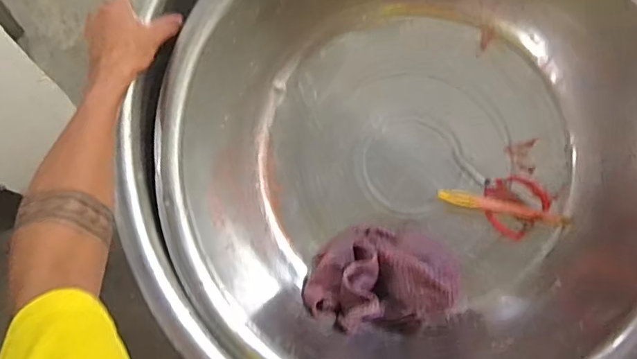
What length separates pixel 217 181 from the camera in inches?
27.32

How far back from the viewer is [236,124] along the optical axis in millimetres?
724

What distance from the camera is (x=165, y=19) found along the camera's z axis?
2.023 ft

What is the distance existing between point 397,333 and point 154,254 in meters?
0.34

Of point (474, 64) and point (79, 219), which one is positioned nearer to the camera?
point (79, 219)

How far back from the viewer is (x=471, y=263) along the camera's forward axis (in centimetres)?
72.7

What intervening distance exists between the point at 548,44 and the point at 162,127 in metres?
0.52

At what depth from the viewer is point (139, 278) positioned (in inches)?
23.01

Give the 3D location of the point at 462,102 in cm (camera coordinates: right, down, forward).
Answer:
(21.0, -11.1, 75.7)

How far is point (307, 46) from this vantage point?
758mm

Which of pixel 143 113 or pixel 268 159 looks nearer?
pixel 143 113

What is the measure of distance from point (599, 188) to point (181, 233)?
1.757ft

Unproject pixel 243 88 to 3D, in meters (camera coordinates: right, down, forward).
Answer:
(-0.104, -0.126, 0.719)

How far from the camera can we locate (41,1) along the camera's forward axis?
167.4cm

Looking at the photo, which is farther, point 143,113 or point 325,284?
point 325,284

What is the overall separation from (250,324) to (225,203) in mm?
175

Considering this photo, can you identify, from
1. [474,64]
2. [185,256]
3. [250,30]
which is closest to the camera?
[185,256]

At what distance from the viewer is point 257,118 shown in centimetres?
75.7

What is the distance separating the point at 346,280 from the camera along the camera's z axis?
0.69 metres

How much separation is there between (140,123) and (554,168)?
554mm

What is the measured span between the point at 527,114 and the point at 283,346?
1.526 ft

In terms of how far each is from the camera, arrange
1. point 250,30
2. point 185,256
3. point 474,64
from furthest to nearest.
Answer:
point 474,64, point 250,30, point 185,256

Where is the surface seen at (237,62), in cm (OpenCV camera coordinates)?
(-10.7, -15.5, 69.1)
